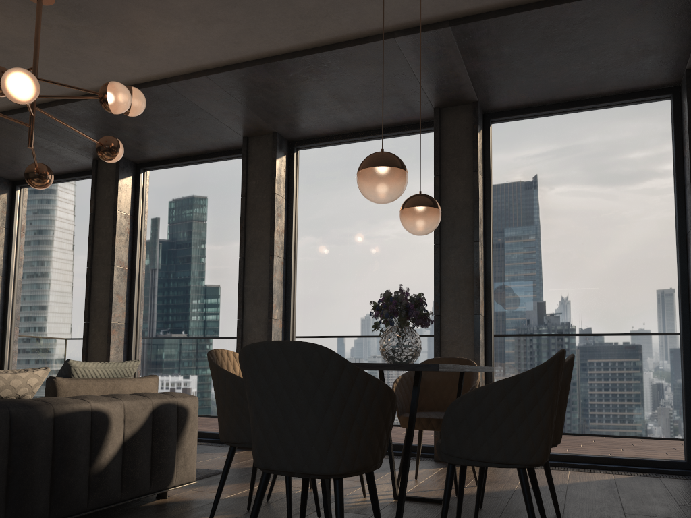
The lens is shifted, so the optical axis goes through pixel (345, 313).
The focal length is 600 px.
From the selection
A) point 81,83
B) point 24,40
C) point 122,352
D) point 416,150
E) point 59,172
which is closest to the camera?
point 24,40

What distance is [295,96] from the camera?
498cm

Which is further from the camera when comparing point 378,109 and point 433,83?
point 378,109

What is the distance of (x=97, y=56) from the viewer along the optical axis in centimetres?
448

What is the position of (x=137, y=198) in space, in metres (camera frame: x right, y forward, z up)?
(-2.31, 6.61, 1.28)

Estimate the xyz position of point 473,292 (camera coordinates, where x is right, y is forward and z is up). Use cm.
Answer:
(105, 491, 18)

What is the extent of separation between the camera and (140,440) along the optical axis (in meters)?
3.02

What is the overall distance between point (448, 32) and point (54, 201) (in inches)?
207

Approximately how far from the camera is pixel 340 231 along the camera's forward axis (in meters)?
5.70

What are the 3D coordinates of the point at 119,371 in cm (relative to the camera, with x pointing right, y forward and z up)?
(-128, 338, -33)

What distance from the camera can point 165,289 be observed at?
6405 millimetres

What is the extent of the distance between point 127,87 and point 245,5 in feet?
3.05

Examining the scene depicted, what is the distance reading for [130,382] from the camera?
3.37 meters

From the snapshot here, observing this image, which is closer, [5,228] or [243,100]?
[243,100]

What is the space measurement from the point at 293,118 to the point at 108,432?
3549 millimetres

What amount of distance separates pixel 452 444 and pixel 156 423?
65.4 inches

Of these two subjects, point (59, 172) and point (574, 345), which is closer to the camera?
point (574, 345)

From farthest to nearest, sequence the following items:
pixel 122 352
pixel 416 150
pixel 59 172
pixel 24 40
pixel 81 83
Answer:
pixel 59 172 → pixel 122 352 → pixel 416 150 → pixel 81 83 → pixel 24 40

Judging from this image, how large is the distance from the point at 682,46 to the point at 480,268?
207cm

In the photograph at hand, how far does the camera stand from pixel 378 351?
545 cm

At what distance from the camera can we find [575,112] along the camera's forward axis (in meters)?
5.00

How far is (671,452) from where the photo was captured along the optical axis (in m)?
4.52

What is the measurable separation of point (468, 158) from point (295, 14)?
189cm
